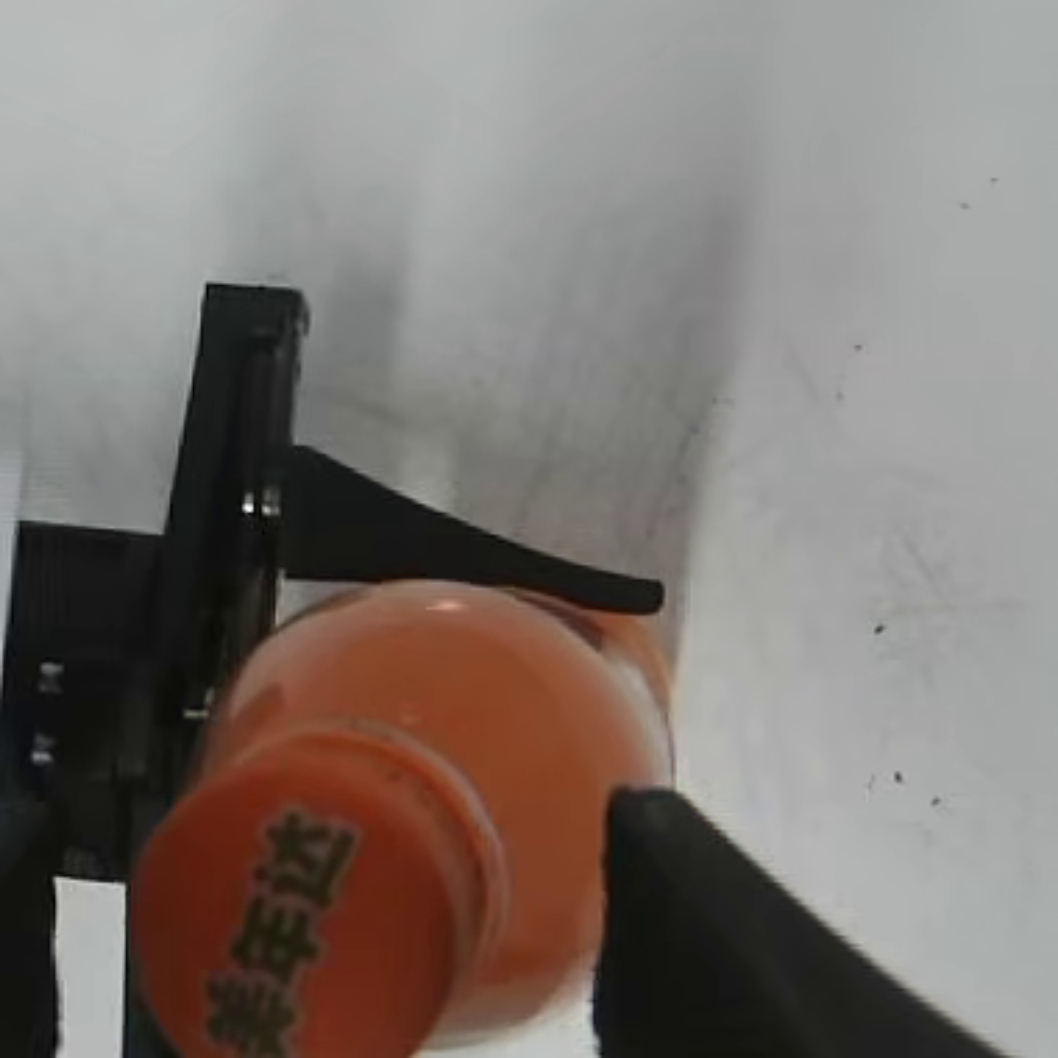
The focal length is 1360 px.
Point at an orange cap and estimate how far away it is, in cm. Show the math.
Pixel: (316, 883)
Endpoints: (147, 991), (479, 842)
Span in the image = √((479 − 147)² + (991 − 842)²) = 364 px
Actual span ≈ 3.2 cm
Depth = focal length × actual span ÷ span in the image = 1360 × 3.2 ÷ 364 = 12.0 cm
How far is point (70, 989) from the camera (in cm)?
38.1
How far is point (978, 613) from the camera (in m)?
0.322
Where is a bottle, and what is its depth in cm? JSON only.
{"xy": [371, 878], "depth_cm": 11.5}
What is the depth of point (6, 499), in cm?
17.6
